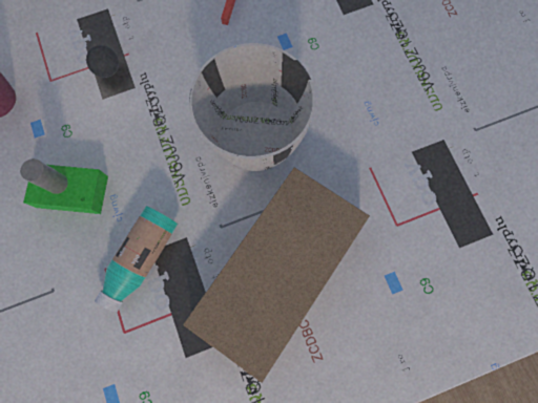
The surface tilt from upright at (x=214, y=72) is 7°.
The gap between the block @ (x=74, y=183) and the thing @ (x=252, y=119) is 14.5 cm.
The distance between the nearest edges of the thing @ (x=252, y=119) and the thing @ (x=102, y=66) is 15.4 cm.
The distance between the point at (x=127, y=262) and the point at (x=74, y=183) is 13.1 cm.
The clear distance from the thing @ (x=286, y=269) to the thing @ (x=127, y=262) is 7.6 cm.
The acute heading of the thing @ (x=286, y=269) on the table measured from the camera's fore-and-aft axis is 38°.
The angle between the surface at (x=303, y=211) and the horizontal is 0°.
